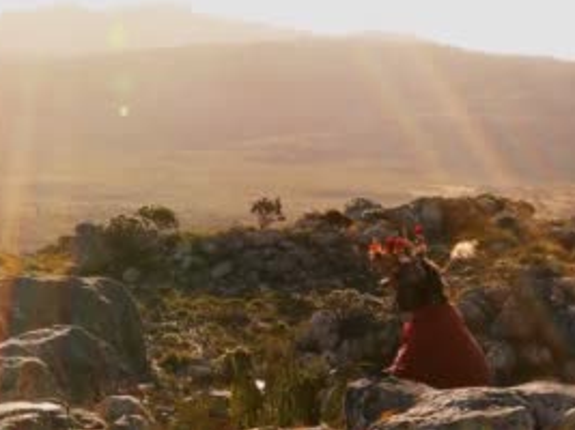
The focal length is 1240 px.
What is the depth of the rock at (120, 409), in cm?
911.7
